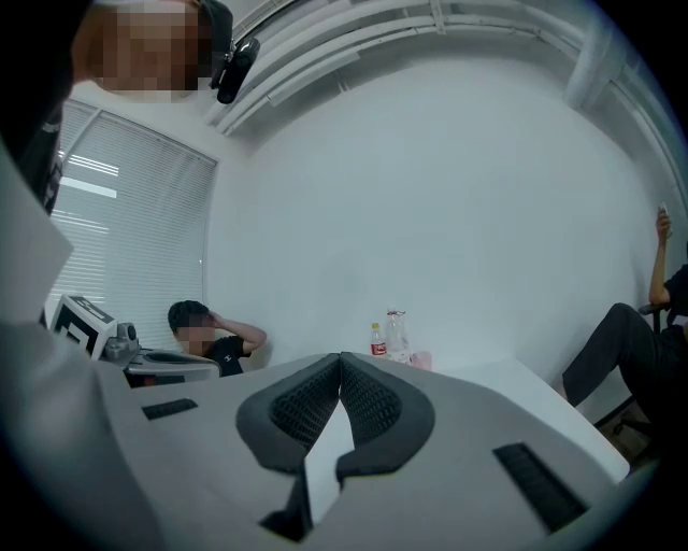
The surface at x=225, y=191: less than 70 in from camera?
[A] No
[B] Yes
B
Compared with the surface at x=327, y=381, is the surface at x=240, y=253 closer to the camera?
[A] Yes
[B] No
B
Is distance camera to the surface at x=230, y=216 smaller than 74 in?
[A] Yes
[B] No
A
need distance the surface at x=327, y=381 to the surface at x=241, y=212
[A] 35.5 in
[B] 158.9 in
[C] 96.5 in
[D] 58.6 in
D
